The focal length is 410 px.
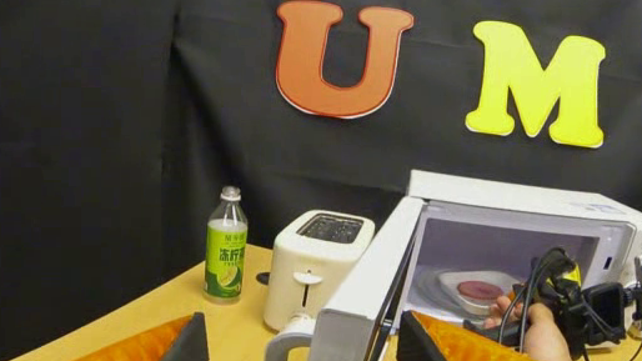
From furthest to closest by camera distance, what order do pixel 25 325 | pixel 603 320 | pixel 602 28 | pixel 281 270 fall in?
pixel 602 28, pixel 25 325, pixel 281 270, pixel 603 320

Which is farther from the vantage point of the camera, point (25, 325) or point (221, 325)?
point (25, 325)

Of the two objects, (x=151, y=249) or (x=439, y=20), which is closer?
(x=439, y=20)

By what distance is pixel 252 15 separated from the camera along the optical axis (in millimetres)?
888

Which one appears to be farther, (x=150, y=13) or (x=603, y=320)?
(x=150, y=13)

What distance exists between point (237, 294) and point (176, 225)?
0.486 meters

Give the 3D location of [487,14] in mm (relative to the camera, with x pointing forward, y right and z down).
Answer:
(807, 398, -435)

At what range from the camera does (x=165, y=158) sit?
0.969 meters

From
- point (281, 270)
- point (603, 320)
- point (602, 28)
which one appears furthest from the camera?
point (602, 28)

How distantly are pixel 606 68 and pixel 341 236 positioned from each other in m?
0.801

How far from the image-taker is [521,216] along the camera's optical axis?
48.3 cm

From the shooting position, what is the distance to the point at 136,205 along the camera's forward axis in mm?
920

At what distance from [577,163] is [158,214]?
41.58 inches

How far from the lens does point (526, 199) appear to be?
567 millimetres

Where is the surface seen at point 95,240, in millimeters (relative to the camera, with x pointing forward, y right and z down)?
(824, -525, 172)

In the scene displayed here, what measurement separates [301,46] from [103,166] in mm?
561

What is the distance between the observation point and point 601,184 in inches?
30.99

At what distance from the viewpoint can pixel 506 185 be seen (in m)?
0.694

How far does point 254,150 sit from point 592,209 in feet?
2.369

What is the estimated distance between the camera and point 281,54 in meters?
0.892

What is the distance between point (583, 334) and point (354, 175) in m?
0.637

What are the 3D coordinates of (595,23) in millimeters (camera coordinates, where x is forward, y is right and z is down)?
(750, 691, -423)

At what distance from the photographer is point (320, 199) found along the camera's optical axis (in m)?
0.914
